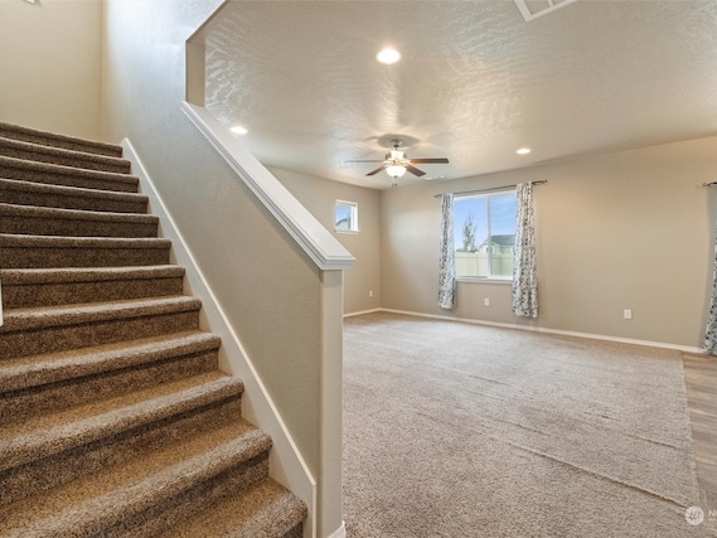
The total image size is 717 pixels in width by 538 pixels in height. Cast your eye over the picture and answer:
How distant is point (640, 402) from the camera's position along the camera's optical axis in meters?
2.65

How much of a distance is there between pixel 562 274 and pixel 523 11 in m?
3.98

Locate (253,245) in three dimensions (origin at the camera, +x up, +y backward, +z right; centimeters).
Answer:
(11, -162, -47)

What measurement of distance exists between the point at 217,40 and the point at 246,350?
2095 mm

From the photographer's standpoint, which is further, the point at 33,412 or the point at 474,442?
the point at 474,442

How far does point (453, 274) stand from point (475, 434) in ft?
13.8

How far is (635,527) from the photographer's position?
1452 mm

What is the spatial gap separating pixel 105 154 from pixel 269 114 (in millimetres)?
1433

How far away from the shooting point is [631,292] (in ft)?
14.5

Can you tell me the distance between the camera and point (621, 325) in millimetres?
4530

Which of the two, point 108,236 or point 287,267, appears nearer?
point 287,267

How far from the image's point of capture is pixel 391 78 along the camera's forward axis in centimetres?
278

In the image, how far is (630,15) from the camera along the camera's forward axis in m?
1.97

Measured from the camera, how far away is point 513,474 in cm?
182

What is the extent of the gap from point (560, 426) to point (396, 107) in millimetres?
2927

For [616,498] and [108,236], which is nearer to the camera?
[616,498]

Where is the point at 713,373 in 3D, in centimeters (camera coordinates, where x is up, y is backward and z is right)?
(-102, -326, 347)

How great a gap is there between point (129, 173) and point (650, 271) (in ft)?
18.7

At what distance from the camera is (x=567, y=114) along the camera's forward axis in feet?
10.9

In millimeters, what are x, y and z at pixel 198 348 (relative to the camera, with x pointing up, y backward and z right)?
(-375, -1698, -750)

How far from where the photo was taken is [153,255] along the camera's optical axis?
7.19ft

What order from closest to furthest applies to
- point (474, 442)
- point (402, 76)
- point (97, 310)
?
point (97, 310) → point (474, 442) → point (402, 76)

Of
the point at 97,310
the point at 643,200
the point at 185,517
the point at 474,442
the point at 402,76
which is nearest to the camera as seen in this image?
the point at 185,517
